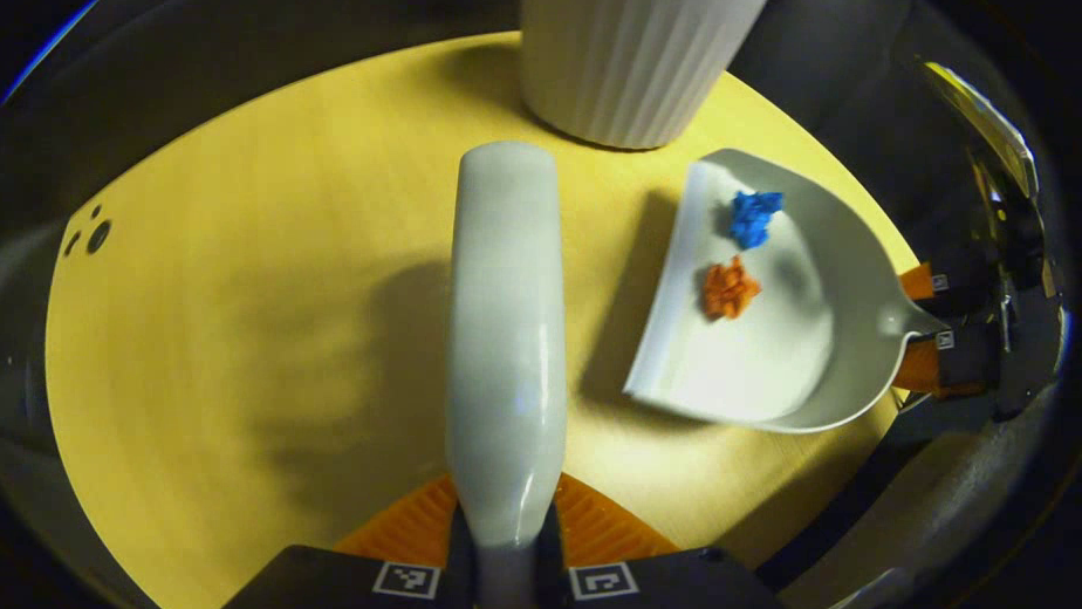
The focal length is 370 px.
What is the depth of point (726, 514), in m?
0.18
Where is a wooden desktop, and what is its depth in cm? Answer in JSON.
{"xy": [255, 342], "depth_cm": 21.3}
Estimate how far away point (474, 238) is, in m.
0.11
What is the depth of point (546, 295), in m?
0.10
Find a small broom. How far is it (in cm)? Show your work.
Location: (507, 319)
Edge pixels: (446, 429), (566, 429)
Apparent size = 566 − 446 = 120 px
Actual size ≈ 3.3 cm
Distance = focal length × actual size ÷ apparent size = 370 × 3.3 ÷ 120 = 10.2 cm
